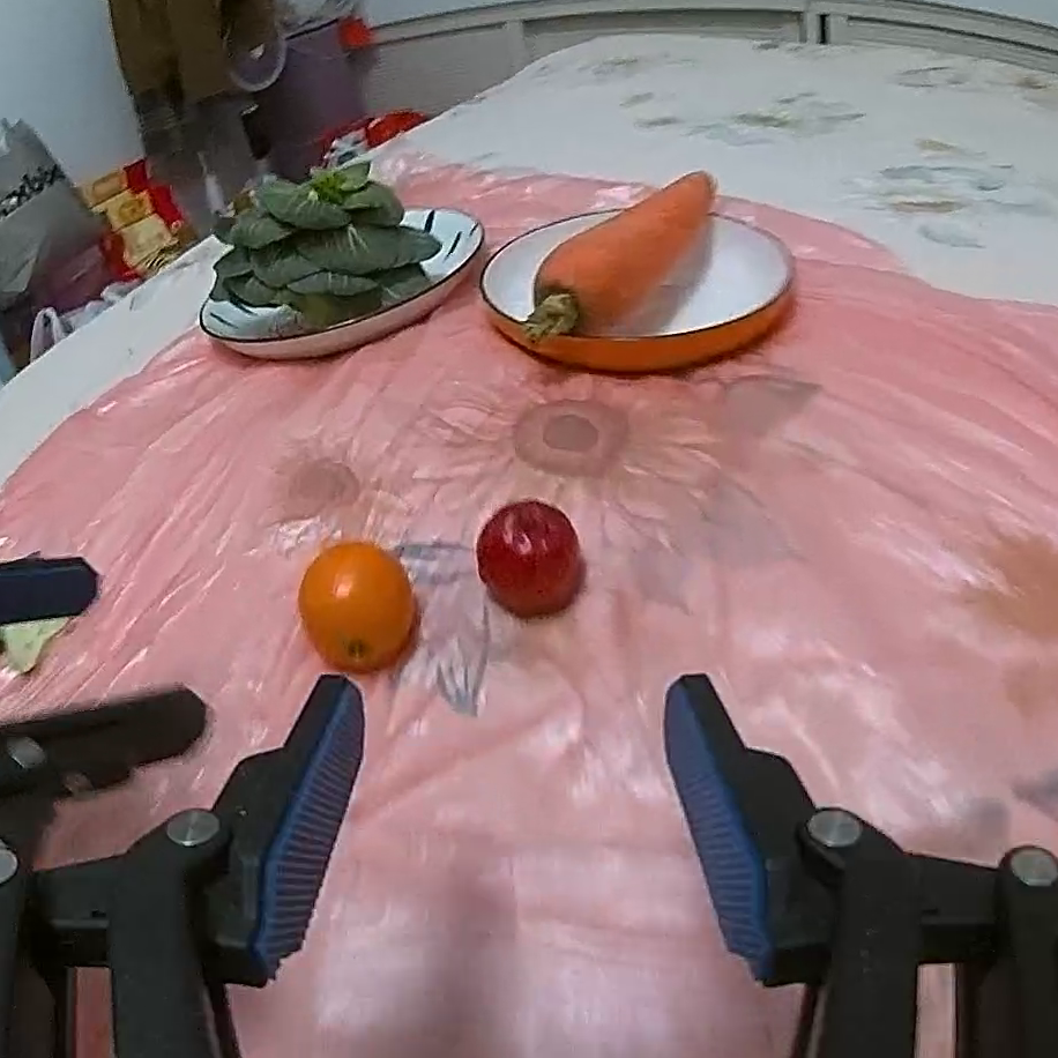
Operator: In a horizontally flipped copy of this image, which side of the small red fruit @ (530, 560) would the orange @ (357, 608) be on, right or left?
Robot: Right
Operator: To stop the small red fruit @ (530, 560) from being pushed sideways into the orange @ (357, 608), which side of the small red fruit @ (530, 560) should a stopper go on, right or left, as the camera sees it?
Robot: Left
